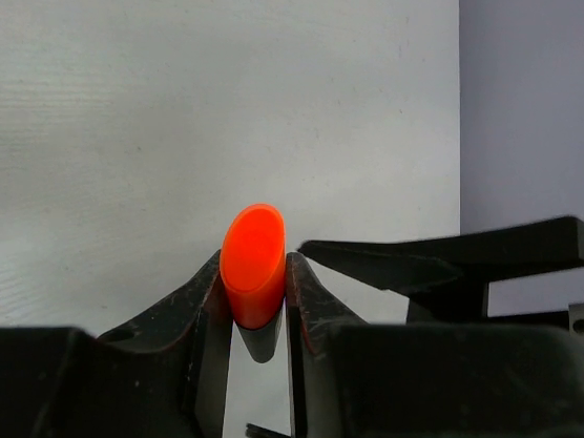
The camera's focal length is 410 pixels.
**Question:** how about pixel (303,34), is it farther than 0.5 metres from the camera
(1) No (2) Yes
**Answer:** (1)

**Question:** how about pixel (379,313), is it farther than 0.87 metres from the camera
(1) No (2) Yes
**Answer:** (1)

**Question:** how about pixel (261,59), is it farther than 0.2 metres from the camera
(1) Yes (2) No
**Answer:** (1)

